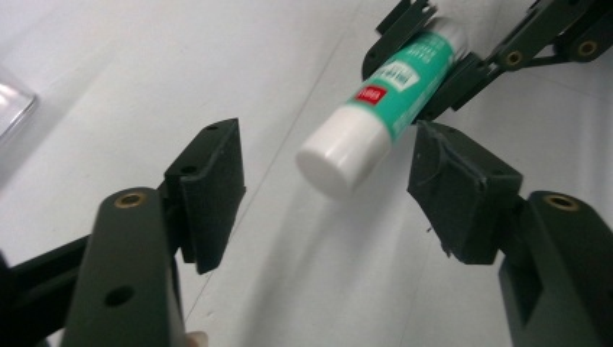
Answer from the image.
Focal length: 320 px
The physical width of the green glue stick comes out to 23 mm.
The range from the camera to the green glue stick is 107 mm.
